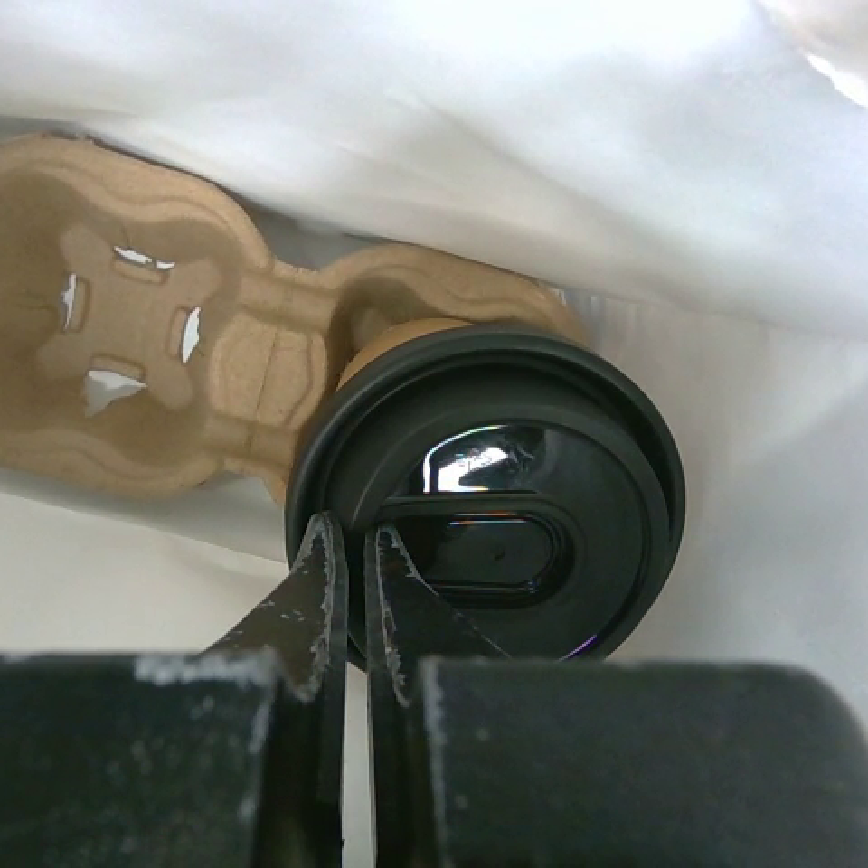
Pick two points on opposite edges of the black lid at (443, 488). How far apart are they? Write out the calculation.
True span: about 8.3 cm
Edge pixels: (292, 483), (683, 497)
Span in the image = sqrt((683 - 292)^2 + (497 - 483)^2) = 391 px
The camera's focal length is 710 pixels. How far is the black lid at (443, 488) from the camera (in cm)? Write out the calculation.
Distance from the camera = focal length * true span / span in the image = 710 * 8.3 / 391 = 15.1 cm
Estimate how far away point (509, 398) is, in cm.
13.8
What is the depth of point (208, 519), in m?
0.252
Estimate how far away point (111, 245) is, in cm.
25.6
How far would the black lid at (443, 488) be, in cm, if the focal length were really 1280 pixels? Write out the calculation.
Distance from the camera = focal length * true span / span in the image = 1280 * 8.3 / 391 = 27.2 cm
